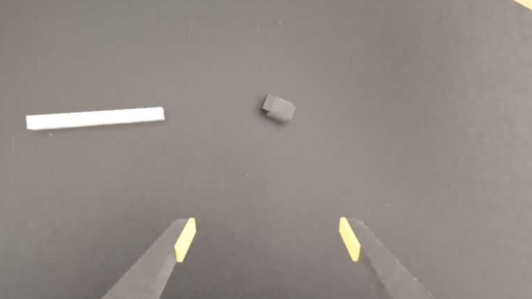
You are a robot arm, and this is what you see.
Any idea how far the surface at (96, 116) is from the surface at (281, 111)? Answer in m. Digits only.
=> 0.20
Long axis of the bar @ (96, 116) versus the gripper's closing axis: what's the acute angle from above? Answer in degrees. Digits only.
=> 8
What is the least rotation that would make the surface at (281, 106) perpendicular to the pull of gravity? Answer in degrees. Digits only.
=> 1
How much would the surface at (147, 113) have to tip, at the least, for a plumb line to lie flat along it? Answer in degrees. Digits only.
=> 90
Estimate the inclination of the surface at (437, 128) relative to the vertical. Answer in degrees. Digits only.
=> 90
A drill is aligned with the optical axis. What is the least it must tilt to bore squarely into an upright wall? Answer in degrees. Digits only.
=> 74
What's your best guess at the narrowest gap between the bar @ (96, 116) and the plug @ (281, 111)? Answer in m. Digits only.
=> 0.11
